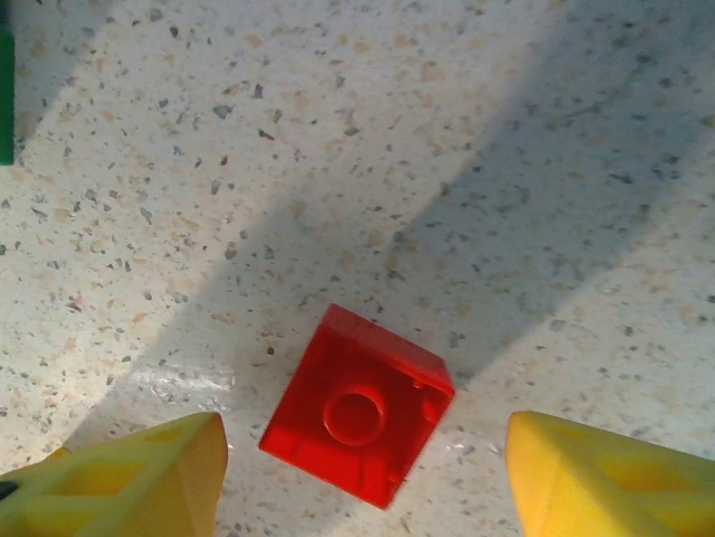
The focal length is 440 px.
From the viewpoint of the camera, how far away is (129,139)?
108mm

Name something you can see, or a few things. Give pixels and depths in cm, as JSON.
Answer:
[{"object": "counter", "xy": [334, 134], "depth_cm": 10.5}, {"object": "red one-stud lego", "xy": [358, 405], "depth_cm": 9.3}]

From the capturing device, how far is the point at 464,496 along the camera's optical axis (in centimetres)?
11.9

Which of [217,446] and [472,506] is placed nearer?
[217,446]

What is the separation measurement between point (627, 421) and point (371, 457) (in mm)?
69

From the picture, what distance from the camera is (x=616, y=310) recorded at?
0.355 feet

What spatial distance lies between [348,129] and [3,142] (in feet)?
0.279

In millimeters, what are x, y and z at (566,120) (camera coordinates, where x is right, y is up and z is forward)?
(49, 36, 101)

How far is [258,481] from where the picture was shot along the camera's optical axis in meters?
0.121

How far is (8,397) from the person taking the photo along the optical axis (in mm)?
122

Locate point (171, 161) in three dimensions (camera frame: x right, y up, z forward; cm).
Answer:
(-4.7, 2.8, 10.8)

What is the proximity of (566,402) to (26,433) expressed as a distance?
0.149m

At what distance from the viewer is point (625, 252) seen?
10.6 centimetres

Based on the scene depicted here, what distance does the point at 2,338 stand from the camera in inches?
4.67

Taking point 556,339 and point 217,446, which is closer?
point 217,446

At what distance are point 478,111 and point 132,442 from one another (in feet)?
0.326

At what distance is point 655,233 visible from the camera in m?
0.105
